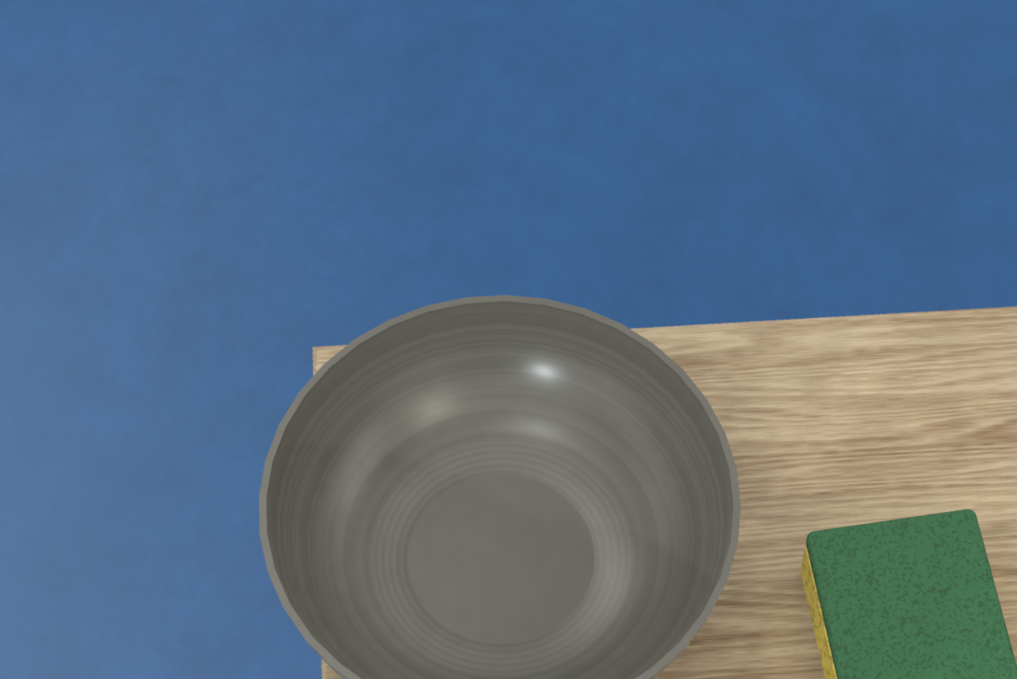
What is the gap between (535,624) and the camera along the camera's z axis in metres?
1.141

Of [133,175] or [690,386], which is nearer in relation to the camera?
[690,386]

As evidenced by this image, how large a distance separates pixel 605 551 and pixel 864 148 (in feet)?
3.440

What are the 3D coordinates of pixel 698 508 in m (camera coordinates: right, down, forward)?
(0.079, 0.070, 1.140)

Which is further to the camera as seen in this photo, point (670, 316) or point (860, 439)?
point (670, 316)

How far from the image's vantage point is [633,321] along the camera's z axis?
2.073 meters

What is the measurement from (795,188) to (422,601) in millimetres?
1043

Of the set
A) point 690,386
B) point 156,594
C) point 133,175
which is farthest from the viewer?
point 133,175

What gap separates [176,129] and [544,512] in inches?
41.89

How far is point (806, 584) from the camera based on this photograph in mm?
1144

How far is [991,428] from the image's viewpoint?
46.90 inches

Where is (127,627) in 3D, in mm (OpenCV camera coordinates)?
(-269, 204, 1950)

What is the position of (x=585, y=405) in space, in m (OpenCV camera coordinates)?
(0.033, 0.028, 1.176)

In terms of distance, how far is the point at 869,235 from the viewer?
210.9 centimetres

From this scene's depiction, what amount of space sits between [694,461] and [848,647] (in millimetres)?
103

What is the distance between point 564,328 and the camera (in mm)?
1166

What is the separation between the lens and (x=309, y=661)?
6.351 feet

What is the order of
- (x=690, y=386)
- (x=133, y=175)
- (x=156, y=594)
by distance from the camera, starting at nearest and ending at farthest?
(x=690, y=386), (x=156, y=594), (x=133, y=175)

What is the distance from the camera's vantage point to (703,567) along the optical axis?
3.686 ft

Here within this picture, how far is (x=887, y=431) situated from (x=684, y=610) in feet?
0.452

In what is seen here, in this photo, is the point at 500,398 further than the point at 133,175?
No

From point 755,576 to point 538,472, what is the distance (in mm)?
102

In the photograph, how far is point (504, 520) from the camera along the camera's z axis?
116.5cm
